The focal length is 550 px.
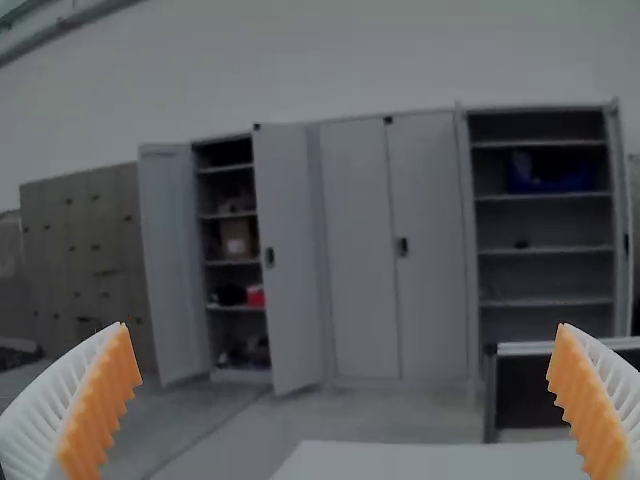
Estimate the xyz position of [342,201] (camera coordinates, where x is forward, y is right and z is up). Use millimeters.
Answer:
(3689, -43, 323)

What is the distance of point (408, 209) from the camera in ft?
11.64

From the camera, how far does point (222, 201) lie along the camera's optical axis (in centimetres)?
416.5

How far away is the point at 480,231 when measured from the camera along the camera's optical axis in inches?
149.32

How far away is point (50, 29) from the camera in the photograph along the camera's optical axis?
4.59m

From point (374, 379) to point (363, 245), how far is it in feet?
3.04

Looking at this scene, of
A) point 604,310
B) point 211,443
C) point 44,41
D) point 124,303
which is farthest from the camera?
point 44,41

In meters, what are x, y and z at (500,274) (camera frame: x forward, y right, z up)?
(3.810, 1.079, -0.175)

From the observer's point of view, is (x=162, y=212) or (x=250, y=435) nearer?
(x=250, y=435)

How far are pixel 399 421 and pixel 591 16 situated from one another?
312.9 cm

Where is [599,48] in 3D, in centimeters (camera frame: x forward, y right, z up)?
(337.9, 183.1, 147.2)

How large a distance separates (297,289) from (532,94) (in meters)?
2.12

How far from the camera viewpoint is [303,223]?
11.946 ft

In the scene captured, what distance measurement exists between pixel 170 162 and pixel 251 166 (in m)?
0.61

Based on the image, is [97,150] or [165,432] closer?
[165,432]

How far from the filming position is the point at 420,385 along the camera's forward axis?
11.833 feet

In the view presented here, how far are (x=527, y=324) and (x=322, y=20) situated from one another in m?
2.72

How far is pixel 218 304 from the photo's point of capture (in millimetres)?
4053

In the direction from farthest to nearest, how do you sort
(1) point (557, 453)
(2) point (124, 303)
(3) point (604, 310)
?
1. (2) point (124, 303)
2. (3) point (604, 310)
3. (1) point (557, 453)

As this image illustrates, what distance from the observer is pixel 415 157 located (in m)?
3.51

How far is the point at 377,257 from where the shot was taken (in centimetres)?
363.6

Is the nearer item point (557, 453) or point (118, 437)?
point (557, 453)

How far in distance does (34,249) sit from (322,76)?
3164 millimetres
